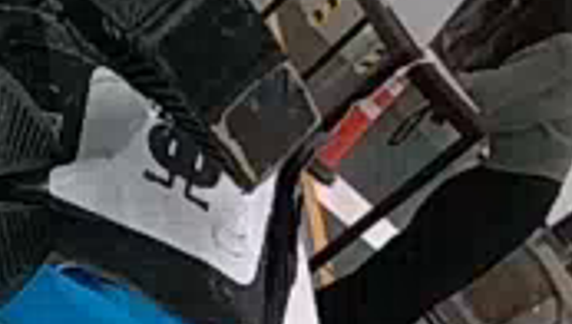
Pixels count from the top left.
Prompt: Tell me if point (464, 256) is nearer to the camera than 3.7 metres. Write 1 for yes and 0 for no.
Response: 1

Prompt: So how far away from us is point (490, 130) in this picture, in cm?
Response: 187.8 centimetres

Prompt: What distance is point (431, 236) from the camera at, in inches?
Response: 77.2 inches

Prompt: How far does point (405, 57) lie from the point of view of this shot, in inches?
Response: 67.3 inches

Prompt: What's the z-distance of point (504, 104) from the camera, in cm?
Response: 185.6 centimetres

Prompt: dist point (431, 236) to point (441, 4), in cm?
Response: 61.9 centimetres

